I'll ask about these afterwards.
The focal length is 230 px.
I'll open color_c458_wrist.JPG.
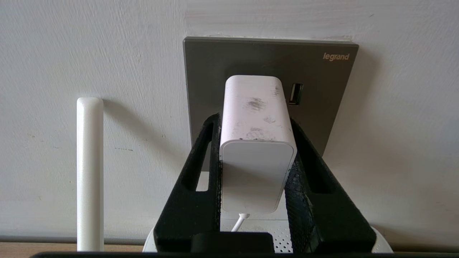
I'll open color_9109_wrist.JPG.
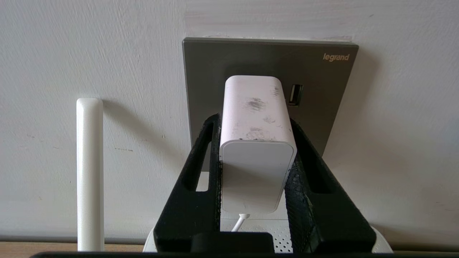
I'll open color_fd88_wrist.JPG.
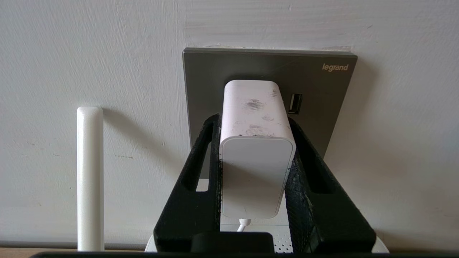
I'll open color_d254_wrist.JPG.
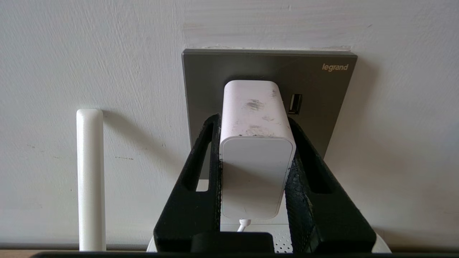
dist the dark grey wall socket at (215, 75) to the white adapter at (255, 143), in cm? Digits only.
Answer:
4.7
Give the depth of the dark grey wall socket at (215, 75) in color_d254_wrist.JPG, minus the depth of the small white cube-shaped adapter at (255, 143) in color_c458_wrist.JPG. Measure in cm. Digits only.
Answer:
3.0
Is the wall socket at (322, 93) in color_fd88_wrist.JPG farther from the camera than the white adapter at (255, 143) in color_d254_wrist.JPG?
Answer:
Yes
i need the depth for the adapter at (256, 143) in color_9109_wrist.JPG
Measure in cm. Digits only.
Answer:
9.0
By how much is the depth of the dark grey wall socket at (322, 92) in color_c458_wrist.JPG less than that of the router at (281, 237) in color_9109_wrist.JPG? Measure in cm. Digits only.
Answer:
7.3
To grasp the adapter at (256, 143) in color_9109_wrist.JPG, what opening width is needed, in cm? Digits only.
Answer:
3.0
